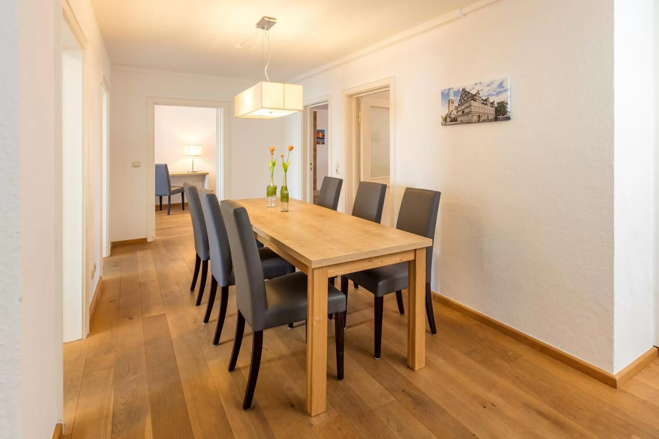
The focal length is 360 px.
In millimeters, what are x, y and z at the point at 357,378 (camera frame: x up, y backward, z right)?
(-872, -1998, 156)

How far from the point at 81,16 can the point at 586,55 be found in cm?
304

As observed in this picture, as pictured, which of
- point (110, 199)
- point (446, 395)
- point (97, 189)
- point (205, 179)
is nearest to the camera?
point (446, 395)

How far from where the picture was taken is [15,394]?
2.91ft

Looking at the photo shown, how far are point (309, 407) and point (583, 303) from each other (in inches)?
64.7

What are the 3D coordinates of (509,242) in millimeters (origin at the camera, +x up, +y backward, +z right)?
(-159, -2488, 1226)

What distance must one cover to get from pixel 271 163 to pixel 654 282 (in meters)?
2.74

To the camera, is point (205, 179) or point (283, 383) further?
point (205, 179)

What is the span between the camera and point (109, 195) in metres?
4.47

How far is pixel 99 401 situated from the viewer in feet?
5.89

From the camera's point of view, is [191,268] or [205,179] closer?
[191,268]

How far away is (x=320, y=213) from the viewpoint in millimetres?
2965

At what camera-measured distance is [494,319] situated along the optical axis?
2627mm

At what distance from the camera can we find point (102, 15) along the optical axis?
2.98 metres

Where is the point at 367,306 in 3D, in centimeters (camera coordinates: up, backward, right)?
(-72, -301, 31)

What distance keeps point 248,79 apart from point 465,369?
4.86m

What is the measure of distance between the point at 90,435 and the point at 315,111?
16.3 ft

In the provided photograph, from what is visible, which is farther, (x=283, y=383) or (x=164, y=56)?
(x=164, y=56)

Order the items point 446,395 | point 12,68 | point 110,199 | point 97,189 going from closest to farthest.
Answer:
point 12,68, point 446,395, point 97,189, point 110,199

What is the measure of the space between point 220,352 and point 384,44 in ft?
10.1

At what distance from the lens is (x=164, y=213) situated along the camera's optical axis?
24.7 ft

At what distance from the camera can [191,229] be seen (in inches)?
243

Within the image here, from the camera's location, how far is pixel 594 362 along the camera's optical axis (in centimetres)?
205
